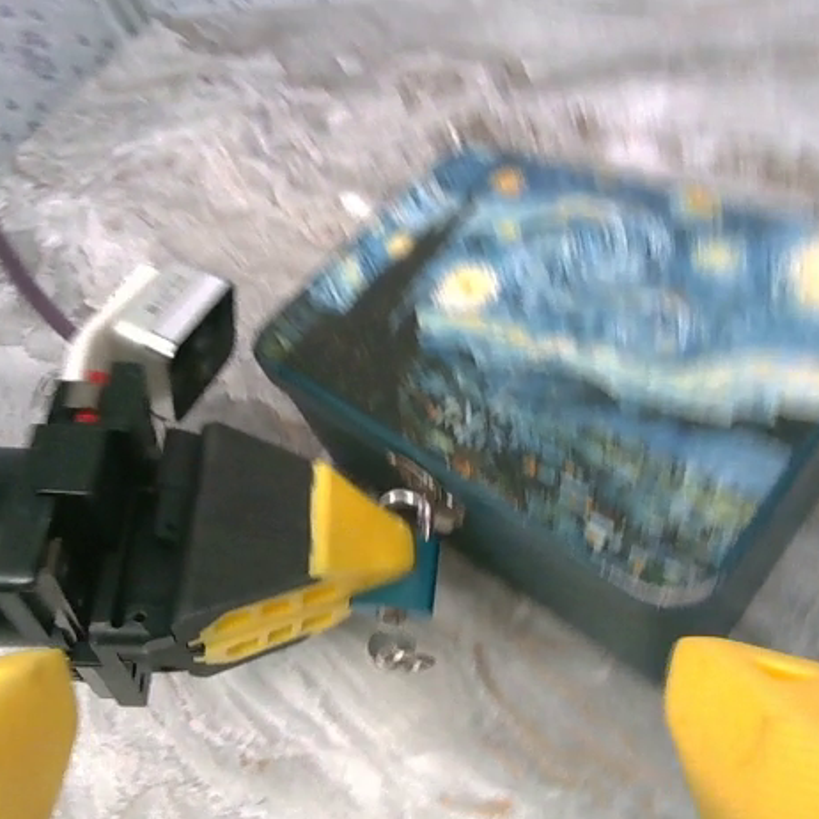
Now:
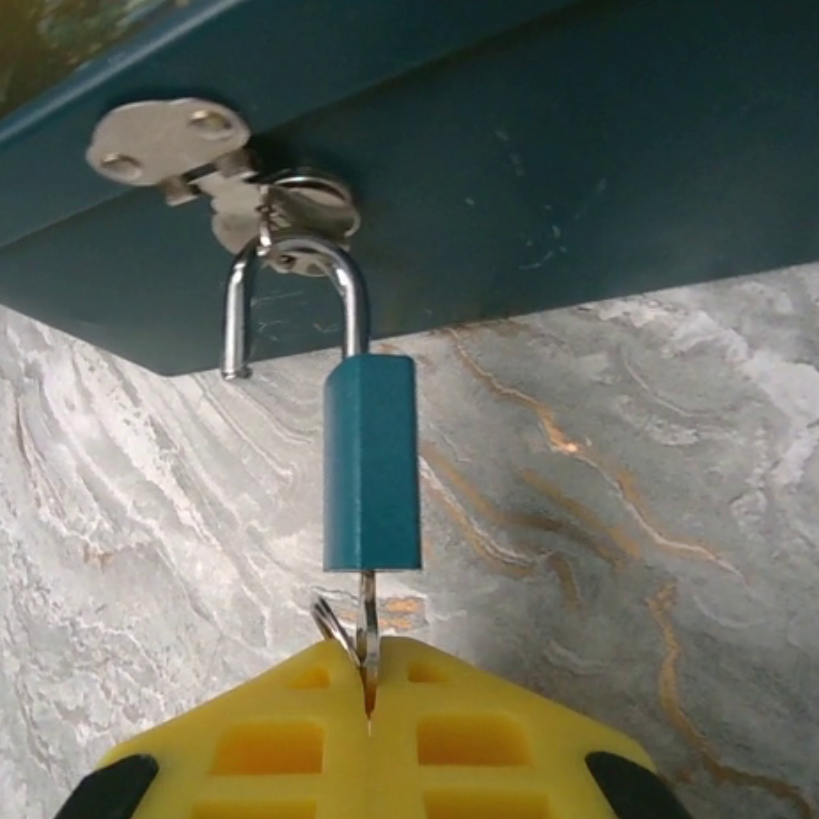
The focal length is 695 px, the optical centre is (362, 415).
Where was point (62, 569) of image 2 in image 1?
[219, 771]
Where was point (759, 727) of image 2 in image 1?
out of view
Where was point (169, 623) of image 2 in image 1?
[327, 813]
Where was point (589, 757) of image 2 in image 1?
on the gripper
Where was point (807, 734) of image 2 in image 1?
out of view
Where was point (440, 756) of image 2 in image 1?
on the gripper
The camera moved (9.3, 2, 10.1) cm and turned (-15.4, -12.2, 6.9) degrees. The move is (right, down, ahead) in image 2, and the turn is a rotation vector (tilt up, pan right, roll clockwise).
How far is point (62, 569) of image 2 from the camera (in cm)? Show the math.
Match in image 1: (219, 771)
Lens distortion: small
Without the rotation = (219, 771) rotated by (15.4, 12.2, -6.9) degrees = (404, 560)
Shift in x = 404 − 62 = 342 px
Pixels from centre = 404 − 362 = 42 px
Depth = (focal length × move right − pixels from centre × move ahead) / shift = (695 × 9.3 − 42 × 10.1) / 342 = (6463.5 − 424.2) / 342 = 6039.3 / 342 = 17.7 cm
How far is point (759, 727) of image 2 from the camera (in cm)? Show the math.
Match in image 1: out of view, so can't triangulate
Depth by eye ≈ 8.4 cm
